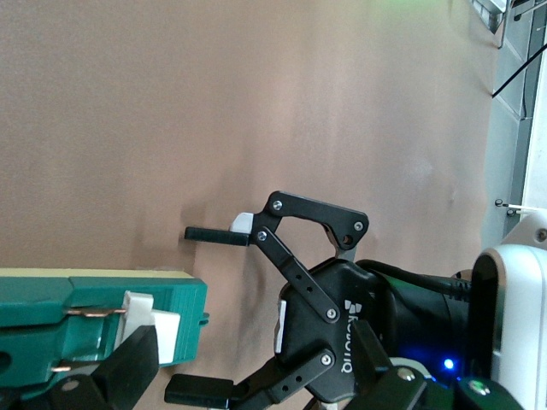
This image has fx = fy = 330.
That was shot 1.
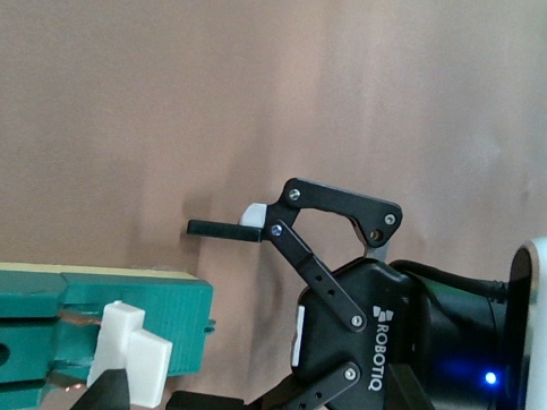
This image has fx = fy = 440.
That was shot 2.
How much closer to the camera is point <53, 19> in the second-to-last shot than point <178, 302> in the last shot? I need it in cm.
4.8
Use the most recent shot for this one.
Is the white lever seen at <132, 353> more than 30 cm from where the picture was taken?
no
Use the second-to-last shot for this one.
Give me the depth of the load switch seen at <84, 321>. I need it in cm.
13.4
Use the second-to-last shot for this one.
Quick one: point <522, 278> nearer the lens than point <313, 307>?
yes
